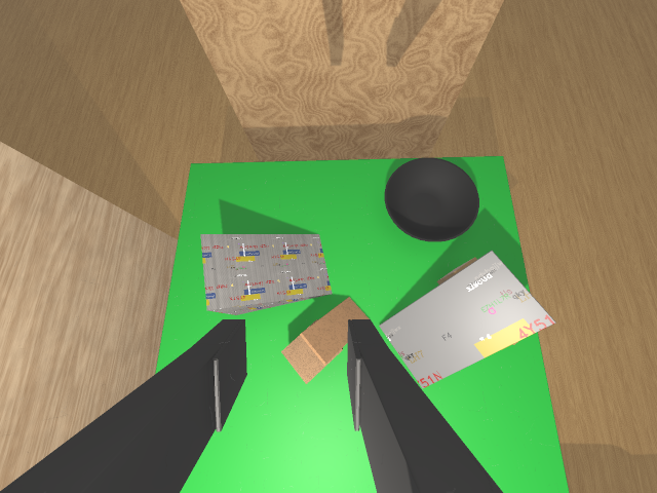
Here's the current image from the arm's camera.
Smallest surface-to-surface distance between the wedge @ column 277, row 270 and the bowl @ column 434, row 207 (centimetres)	12
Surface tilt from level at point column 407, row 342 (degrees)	33
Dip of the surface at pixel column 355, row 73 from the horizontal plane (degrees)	90
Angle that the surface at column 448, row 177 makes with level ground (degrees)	56
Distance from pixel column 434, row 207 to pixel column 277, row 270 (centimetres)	29
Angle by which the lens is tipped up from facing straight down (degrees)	17
